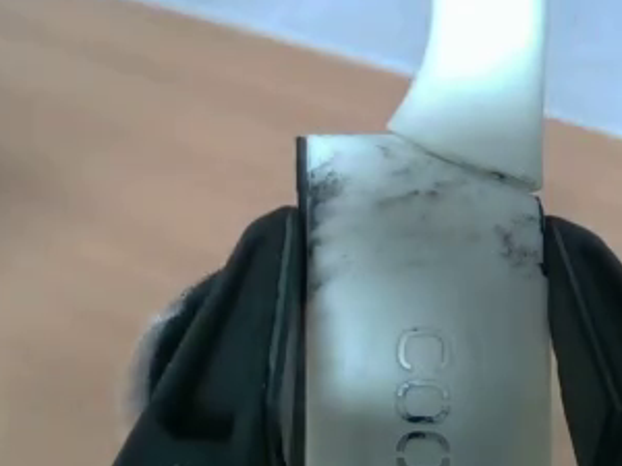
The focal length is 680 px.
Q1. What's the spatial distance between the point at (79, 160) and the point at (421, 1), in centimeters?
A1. The estimated distance from the point at (421, 1) to the point at (79, 160) is 41.5 cm.

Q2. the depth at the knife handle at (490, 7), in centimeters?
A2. The depth of the knife handle at (490, 7) is 12.9 cm.

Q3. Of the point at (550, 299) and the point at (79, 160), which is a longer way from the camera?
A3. For the point at (550, 299) versus the point at (79, 160), the deeper object is the point at (79, 160).

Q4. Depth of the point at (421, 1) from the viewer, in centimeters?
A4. The point at (421, 1) sits 71.9 cm from the camera.

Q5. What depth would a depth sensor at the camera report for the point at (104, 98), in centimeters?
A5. Measured from the camera, the point at (104, 98) is 86.0 cm away.

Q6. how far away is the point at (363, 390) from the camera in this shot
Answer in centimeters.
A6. The camera depth at the point at (363, 390) is 12.0 cm.

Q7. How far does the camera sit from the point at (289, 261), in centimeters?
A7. From the lens, the point at (289, 261) is about 11.9 cm away.

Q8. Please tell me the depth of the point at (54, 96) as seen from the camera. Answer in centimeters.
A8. The z-distance from the camera to the point at (54, 96) is 87.1 cm.

